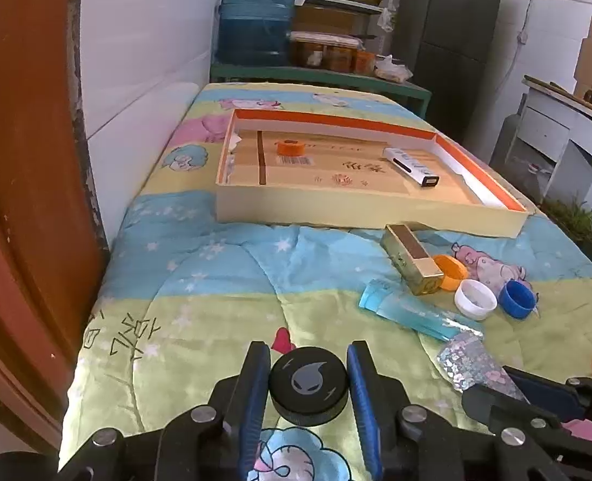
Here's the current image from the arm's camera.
**Need to know the nearer one: point (53, 96) or point (582, 278).**
Going with point (53, 96).

**So is point (407, 264) further from the camera than 100 mm, would you say? Write 1 for yes and 0 for no.**
1

**quick check: point (486, 11) or point (114, 253) closer to cam?**
Point (114, 253) sits closer.

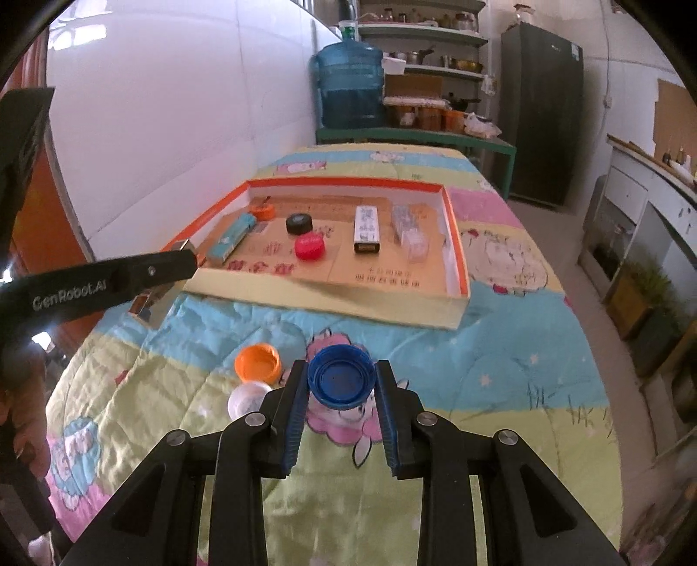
**Need to know the nearer one: point (540, 243) or point (555, 335).**
Going with point (555, 335).

**So is point (288, 270) further from the camera than 180 mm, would you say? Write 1 for yes and 0 for no.**
1

**quick check: point (412, 89) or point (477, 301) closer to cam?**
Point (477, 301) sits closer.

